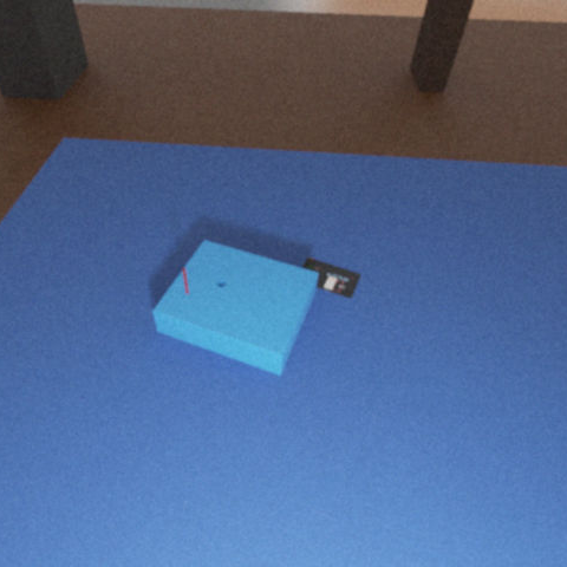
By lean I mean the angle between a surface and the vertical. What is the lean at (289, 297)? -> 90 deg.
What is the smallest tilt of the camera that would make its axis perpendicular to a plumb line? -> 47 deg.
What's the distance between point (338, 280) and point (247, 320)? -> 0.178 metres.
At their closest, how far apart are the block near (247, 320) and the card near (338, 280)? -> 0.013 metres.
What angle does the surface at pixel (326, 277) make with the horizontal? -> 0 deg.
